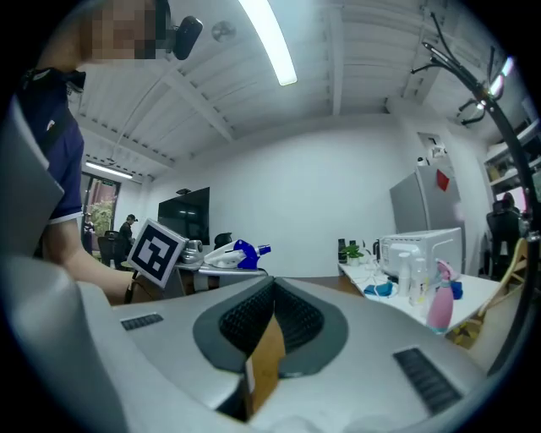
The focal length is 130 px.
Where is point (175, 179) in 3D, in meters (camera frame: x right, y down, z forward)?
(-1.991, -0.737, 2.229)

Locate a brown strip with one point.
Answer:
(264, 364)

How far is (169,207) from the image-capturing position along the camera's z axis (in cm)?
157.6

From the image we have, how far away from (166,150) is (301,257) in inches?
121.24

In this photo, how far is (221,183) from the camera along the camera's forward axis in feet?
5.921

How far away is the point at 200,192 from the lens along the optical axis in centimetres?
141.5

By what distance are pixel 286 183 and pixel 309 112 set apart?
116.4 cm

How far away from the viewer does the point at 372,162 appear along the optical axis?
1.190 meters

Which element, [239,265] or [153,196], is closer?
[239,265]

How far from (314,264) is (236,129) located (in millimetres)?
2241

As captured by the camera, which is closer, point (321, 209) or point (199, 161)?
point (321, 209)

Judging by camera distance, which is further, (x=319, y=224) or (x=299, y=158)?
(x=299, y=158)

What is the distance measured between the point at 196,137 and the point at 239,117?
872 mm

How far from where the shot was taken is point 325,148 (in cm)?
138.8

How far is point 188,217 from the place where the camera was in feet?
4.700

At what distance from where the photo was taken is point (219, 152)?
193.0 cm

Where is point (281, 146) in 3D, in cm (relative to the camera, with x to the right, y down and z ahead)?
(13.2, -91.1, 157.7)

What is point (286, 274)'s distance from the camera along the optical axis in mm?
1344
